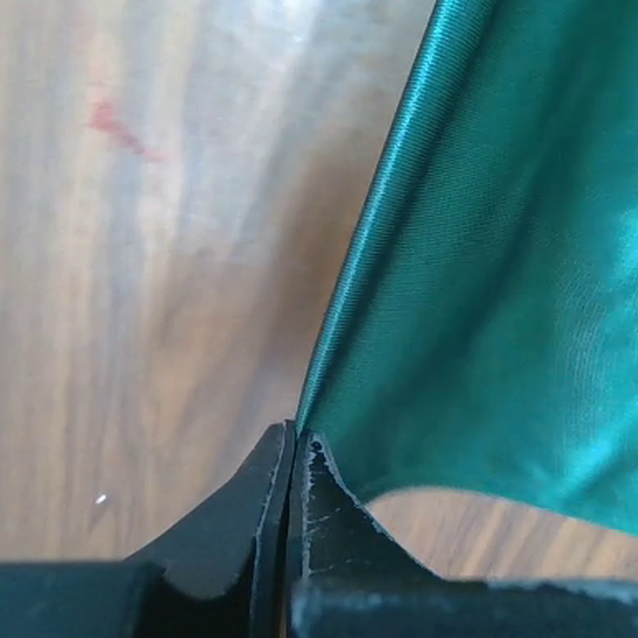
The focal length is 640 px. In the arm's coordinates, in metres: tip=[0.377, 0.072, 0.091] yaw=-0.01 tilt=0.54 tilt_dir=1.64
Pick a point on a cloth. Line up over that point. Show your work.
Cloth: pixel (587, 319)
Going straight down, the gripper lands at: (317, 340)
Gap right in the picture ≈ 0.092 m
Gap up in the picture ≈ 0.010 m
Picture right, in the arm's axes = (cos(yaw), sin(yaw)) = (cos(-0.01), sin(-0.01)) = (1.000, -0.010)
Picture up, in the arm's axes = (-sin(yaw), cos(yaw)) = (0.010, 1.000)
Move = gap right × picture right + gap up × picture up = 0.092 × (1.000, -0.010) + 0.010 × (0.010, 1.000) = (0.092, 0.009) m
New position = tip + move = (0.377, 0.072) + (0.092, 0.009) = (0.469, 0.081) m
Length of the move = √(0.092² + 0.009²) = 0.092 m
Lined up already (within 0.02 m)? 0.092 ≥ 0.02, so no
